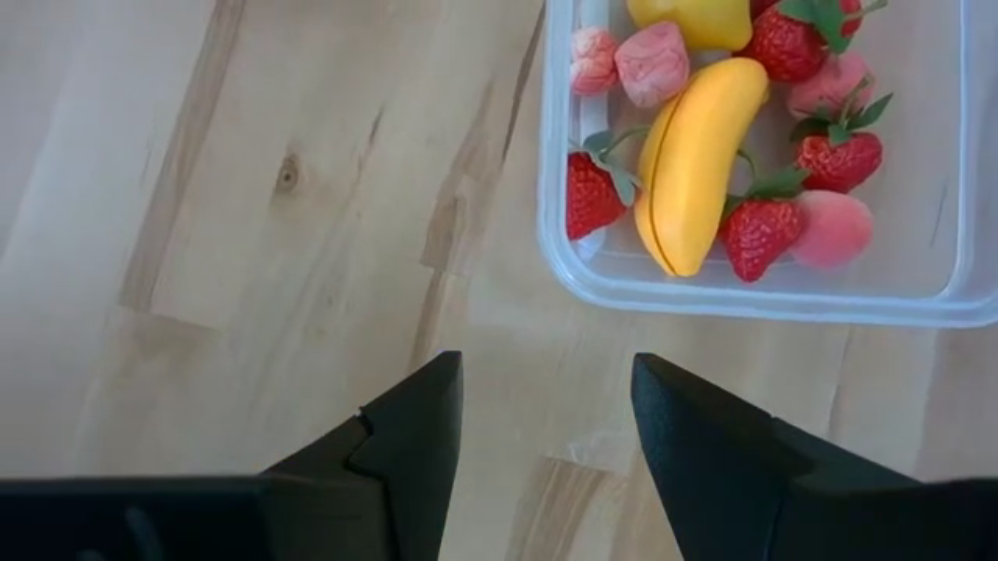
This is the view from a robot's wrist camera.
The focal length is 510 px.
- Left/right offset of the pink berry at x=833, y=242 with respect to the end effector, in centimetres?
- 12.4 cm to the right
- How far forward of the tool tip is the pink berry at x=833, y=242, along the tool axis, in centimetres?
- 10.2 cm
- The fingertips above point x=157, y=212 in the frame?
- no
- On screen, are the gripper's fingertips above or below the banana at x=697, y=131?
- below
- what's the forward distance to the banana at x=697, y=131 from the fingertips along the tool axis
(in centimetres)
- 10.6 cm
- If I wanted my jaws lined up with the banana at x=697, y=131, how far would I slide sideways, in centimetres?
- 6.4 cm to the right
